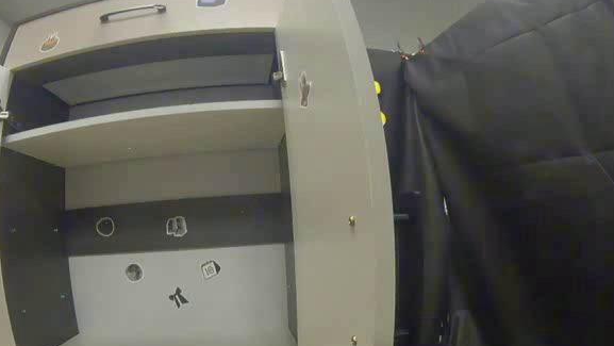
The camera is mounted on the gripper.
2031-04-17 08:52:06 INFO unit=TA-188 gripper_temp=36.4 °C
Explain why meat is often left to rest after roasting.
Resting lets the juices settle, so less of them run out when the meat is carved.
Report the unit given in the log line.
The unit in the log line is TA-188.
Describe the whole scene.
A pale cabinet stands open, showing a light shelf and darker inner side panels. Several small stickers are stuck on its surfaces, and a drawer front with a metal handle is at the top. To the right, dark fabric hangs in folds next to the open door.
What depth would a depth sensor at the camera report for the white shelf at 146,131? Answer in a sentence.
The z-distance from the camera to the white shelf at 146,131 is 19.3 in.
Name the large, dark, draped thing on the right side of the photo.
A black curtain or cloth
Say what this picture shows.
The picture shows an open, pale cabinet decorated with small stickers, next to a hanging black cloth.
